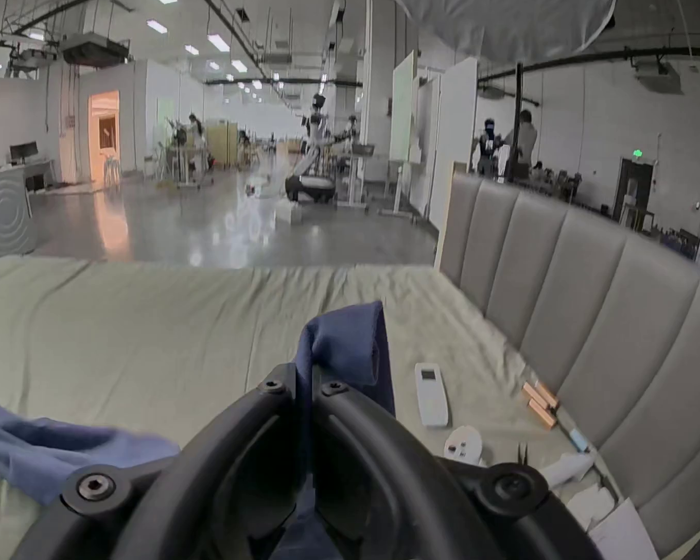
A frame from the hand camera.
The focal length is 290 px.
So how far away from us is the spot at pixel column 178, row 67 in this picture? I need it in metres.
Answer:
I'd say 5.14 m.
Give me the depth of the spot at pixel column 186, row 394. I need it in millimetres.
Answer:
Roughly 451 mm from the viewpoint.
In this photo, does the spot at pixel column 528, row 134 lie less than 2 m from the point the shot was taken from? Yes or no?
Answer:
no
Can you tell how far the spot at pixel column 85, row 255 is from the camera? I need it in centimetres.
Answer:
About 189 cm from the camera.
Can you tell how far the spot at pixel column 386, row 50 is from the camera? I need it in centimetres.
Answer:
Its depth is about 454 cm.
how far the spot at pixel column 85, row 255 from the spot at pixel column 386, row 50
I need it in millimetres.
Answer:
~5998 mm
